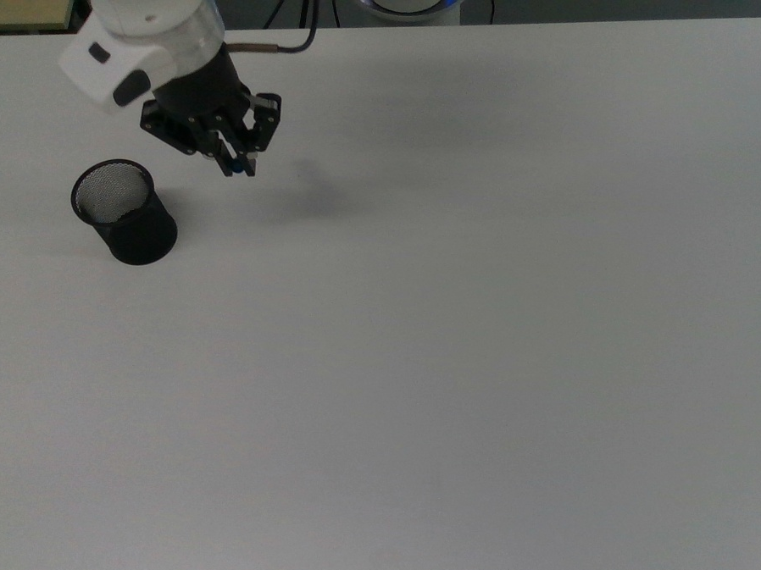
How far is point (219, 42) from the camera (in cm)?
61.7
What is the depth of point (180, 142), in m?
0.733
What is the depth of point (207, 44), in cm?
60.3
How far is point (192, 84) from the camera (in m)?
0.628
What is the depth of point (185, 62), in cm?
59.9
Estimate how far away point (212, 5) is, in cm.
59.6
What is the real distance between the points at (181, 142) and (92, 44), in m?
0.157
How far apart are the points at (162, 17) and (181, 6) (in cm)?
1.7
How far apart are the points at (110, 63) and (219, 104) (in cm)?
10.2
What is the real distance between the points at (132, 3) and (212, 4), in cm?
6.8
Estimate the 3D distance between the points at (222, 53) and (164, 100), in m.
0.063
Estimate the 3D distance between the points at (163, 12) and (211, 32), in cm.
4.8
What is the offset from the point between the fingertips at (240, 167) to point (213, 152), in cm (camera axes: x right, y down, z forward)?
-1.3, -0.6, -4.4
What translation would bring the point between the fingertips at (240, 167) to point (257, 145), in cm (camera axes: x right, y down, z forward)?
3.3, -1.2, -5.2
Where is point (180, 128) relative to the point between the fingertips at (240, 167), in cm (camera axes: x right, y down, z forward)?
-4.4, -2.9, -4.9
